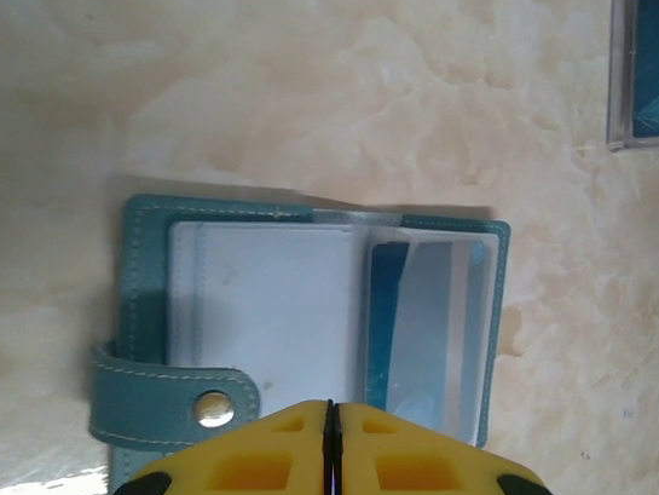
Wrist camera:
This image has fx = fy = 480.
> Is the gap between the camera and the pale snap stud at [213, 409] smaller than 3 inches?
No
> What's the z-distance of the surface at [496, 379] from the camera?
It's 231 millimeters away.
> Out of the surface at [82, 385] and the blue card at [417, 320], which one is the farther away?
The blue card at [417, 320], I'd say.
